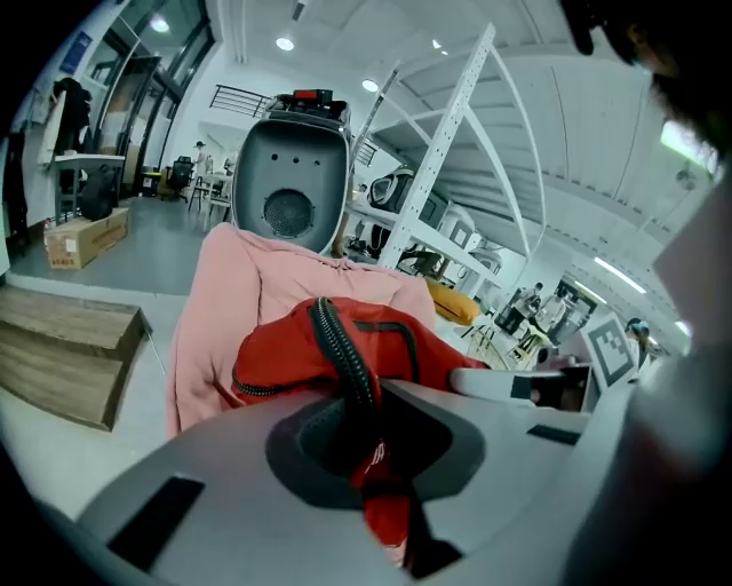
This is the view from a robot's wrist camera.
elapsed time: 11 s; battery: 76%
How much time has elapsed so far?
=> 11 seconds
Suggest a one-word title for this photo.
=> Workshop
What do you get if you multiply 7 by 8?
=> Multiplying 7 by 8 gives 56.
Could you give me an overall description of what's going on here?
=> A wide, fisheye view shows a bright indoor workspace with high ceilings, a white metal frame and people in the background. Up close, a red zippered item sits at the gripper, with pink fabric just behind it. Off to the left are wooden steps, a cardboard box and some hanging clothes.
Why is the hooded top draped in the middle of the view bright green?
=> It's pink, not green.
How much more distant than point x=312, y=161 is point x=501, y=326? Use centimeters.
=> approx. 320.9 cm
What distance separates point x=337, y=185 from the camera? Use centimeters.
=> approx. 46.2 cm
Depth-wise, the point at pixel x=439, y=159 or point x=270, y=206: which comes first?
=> the point at pixel x=439, y=159
